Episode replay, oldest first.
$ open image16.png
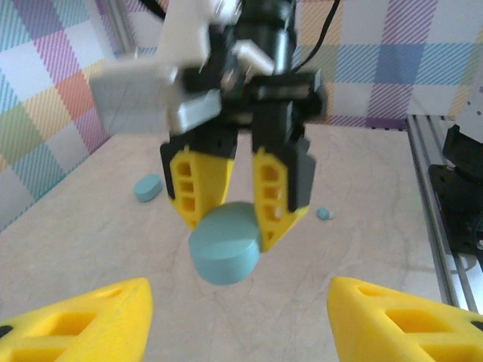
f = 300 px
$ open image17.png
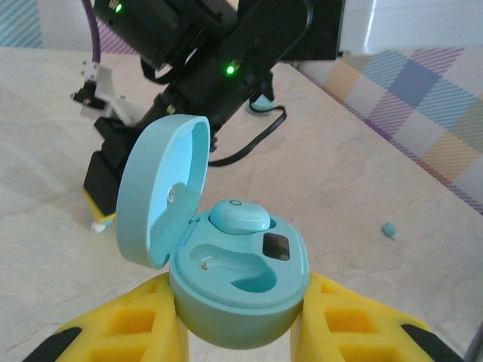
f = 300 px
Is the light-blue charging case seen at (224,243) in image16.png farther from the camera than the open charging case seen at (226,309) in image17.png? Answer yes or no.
yes

